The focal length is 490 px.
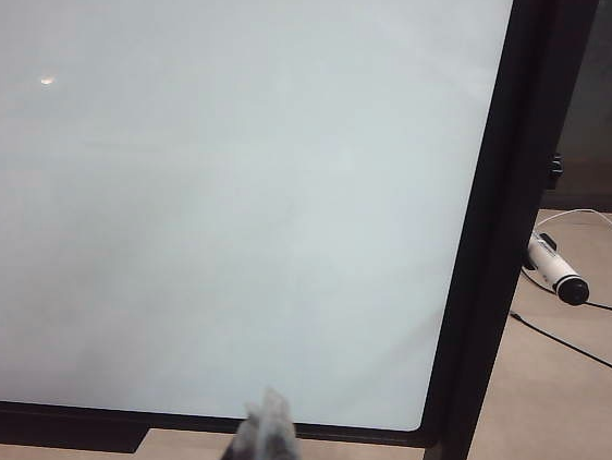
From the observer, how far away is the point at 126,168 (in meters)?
0.30

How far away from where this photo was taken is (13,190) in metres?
0.31

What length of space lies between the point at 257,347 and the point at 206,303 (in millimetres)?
50

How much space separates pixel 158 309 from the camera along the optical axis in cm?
34.7

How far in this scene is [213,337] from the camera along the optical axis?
0.36 meters

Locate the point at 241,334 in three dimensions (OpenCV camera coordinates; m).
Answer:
(-0.046, 0.074, 0.353)

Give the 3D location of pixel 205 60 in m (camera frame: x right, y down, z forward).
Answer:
(-0.055, -0.092, 0.271)

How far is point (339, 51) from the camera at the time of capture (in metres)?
0.27

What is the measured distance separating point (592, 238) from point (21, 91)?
2.37 metres

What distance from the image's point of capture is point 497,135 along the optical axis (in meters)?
0.27

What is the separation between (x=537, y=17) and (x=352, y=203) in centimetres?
13.7

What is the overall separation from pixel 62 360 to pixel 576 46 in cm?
38.8

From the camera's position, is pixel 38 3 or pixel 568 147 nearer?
pixel 38 3

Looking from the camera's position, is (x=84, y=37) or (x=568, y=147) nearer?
(x=84, y=37)

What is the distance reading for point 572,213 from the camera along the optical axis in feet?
7.84

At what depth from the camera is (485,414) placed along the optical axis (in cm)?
125.0

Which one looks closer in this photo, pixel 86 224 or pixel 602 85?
pixel 86 224
